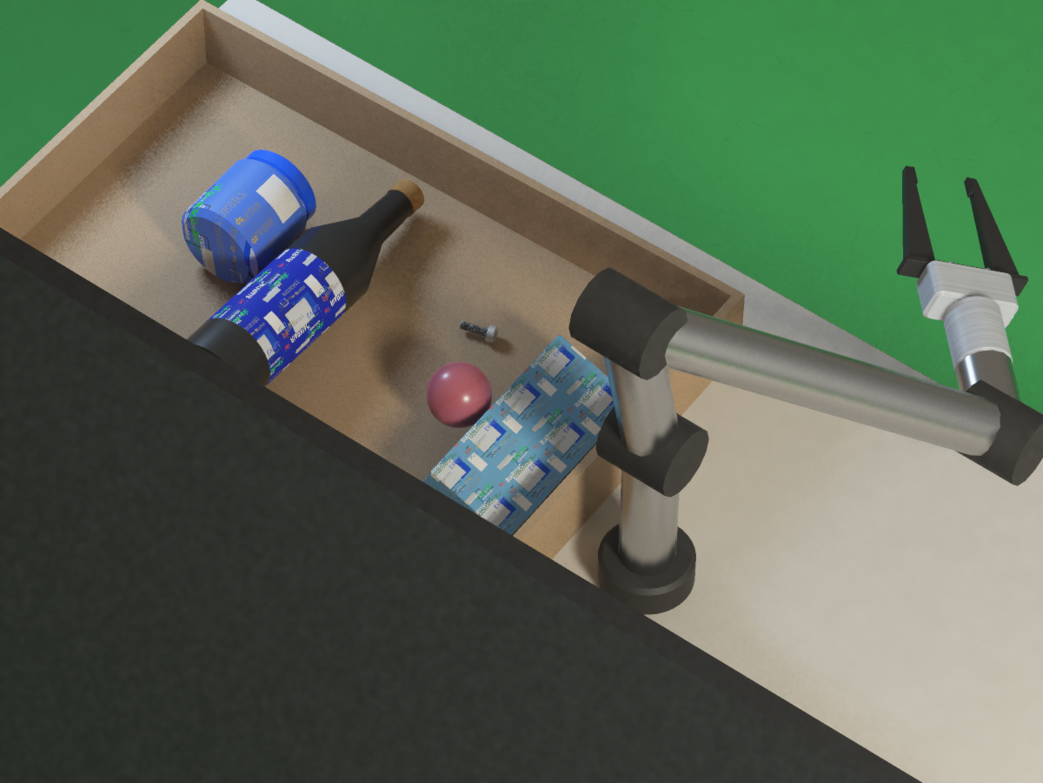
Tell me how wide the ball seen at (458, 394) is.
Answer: 0.05 m wide.
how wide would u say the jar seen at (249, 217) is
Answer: Somewhere near 0.08 m.
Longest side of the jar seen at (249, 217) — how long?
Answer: Probably 0.12 m.
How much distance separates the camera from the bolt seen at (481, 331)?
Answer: Maybe 3.98 m.
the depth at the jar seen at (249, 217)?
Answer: About 3.97 m from the camera.
